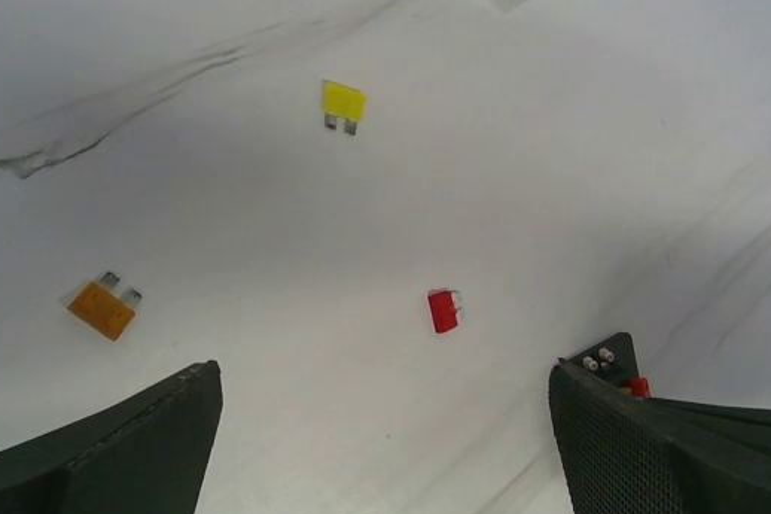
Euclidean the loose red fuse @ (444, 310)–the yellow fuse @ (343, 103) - 10.5 centimeters
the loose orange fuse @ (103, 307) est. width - 2.0 centimeters
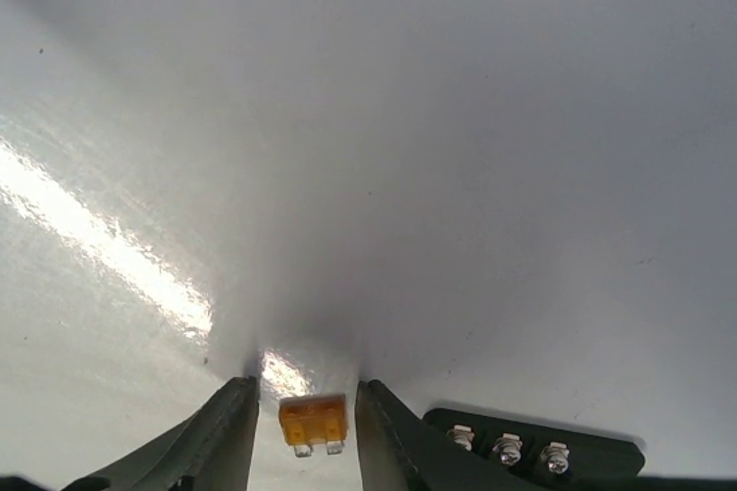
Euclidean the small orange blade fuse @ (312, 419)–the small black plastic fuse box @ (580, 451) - 8.0 centimeters
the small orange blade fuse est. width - 1.9 centimeters
